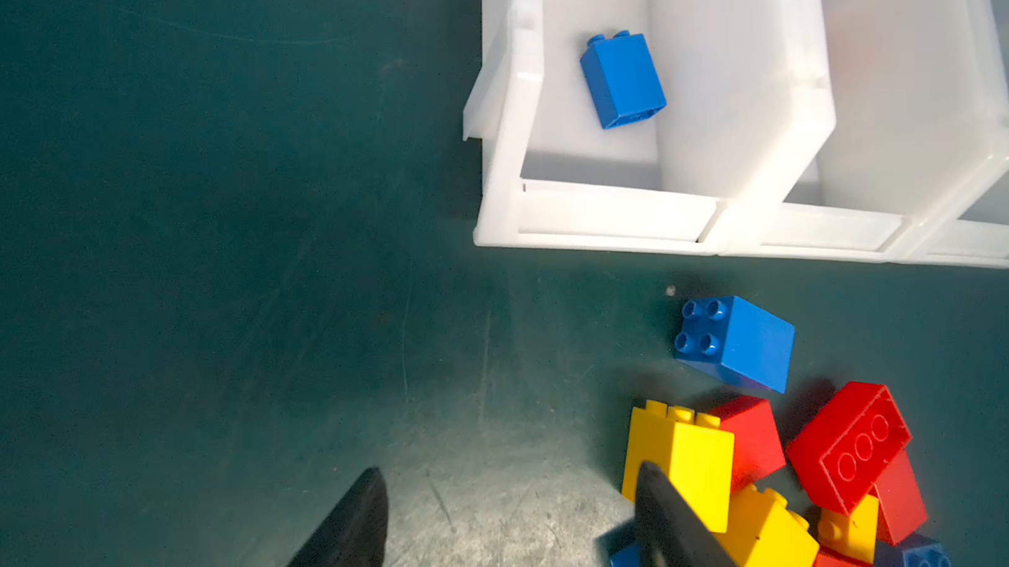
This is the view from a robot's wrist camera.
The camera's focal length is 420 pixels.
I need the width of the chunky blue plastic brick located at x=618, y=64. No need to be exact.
4 centimetres

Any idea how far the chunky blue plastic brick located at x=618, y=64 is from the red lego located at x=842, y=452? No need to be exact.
22 centimetres

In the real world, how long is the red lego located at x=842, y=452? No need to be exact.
7 centimetres

